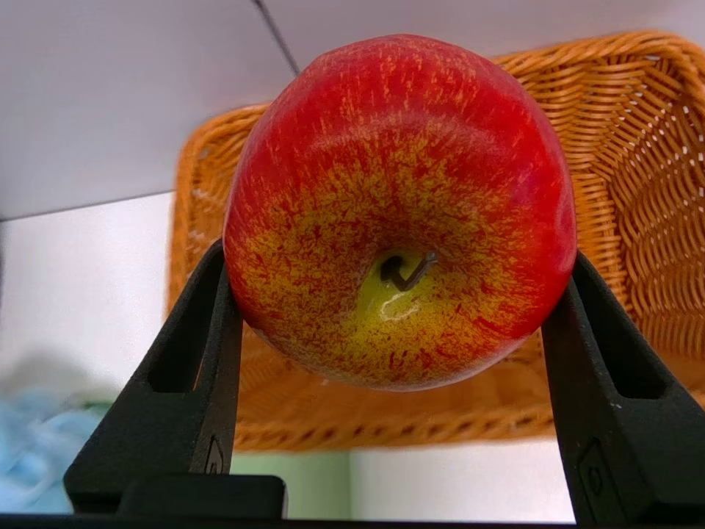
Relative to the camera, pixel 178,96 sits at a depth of 297 mm.
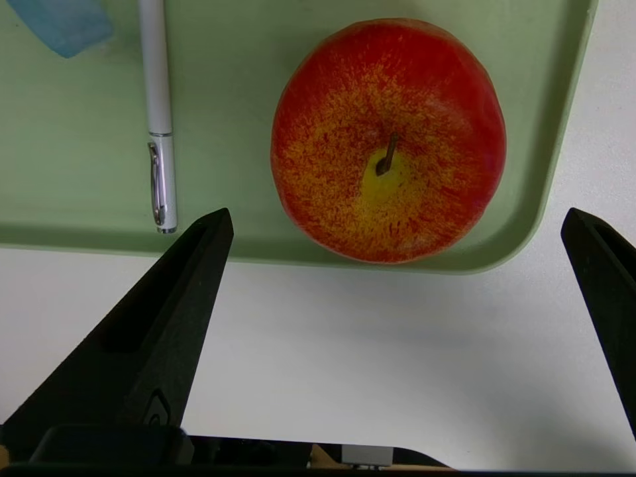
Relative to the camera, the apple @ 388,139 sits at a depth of 128 mm.
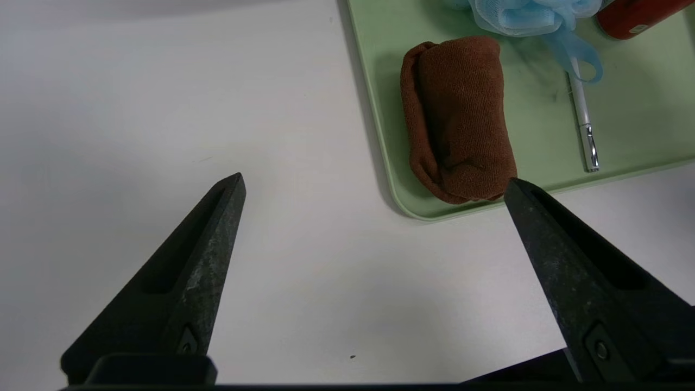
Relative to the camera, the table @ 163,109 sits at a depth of 288 mm.
